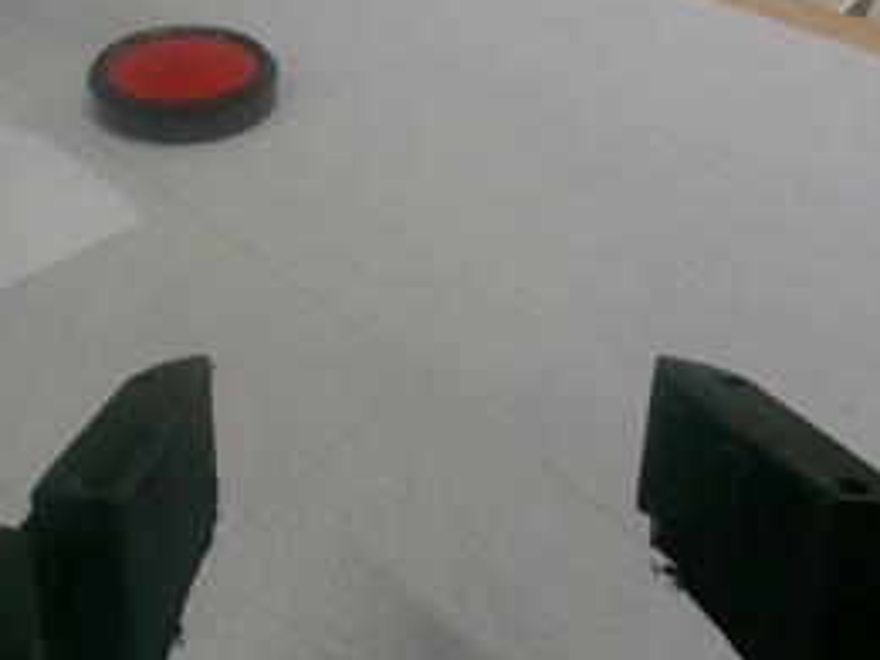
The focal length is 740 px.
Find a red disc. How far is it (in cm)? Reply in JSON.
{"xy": [174, 69], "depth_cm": 27.2}
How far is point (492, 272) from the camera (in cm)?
21.5
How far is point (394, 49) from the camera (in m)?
0.316
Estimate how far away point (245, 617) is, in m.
0.142
